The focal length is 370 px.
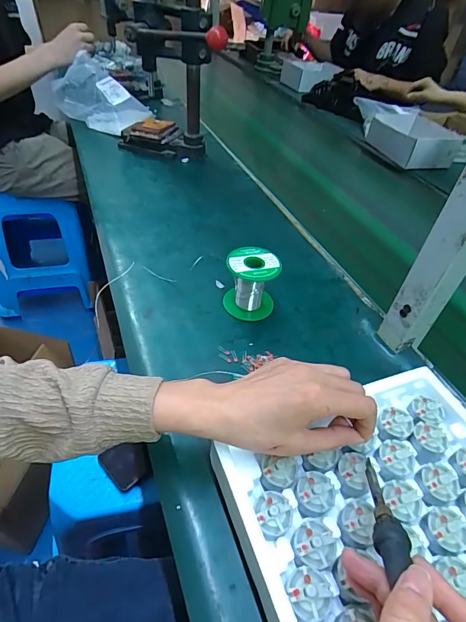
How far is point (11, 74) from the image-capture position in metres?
0.931

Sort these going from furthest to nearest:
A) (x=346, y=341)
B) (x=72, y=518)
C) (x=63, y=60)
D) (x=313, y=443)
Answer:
1. (x=63, y=60)
2. (x=72, y=518)
3. (x=346, y=341)
4. (x=313, y=443)

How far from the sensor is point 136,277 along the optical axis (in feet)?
1.763

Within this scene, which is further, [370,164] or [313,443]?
[370,164]

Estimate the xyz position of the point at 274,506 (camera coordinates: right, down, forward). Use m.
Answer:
(0.032, 0.152, 0.291)

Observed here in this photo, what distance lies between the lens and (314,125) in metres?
1.266

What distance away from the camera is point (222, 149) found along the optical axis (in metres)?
0.910

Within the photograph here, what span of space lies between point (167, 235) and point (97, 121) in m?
0.584

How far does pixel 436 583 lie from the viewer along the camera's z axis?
8.33 inches

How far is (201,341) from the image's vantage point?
46.3 centimetres

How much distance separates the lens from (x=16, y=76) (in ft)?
3.078

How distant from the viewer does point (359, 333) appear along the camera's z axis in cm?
49.7

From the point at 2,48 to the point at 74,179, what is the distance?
33.5 centimetres

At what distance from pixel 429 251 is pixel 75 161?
3.385 ft

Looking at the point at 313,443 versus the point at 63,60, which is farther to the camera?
the point at 63,60

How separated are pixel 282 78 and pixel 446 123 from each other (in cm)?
66.8

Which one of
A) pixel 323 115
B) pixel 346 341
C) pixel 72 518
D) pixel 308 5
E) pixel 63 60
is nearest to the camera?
pixel 346 341

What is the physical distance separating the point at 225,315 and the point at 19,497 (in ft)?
2.158

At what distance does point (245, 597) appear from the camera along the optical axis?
28.4 cm

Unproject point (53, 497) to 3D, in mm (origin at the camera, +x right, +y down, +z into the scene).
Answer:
(-267, 276, 553)

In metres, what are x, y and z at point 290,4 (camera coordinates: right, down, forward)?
(0.220, -1.170, 1.425)

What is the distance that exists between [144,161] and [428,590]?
85.3 cm

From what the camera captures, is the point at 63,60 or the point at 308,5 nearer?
the point at 63,60
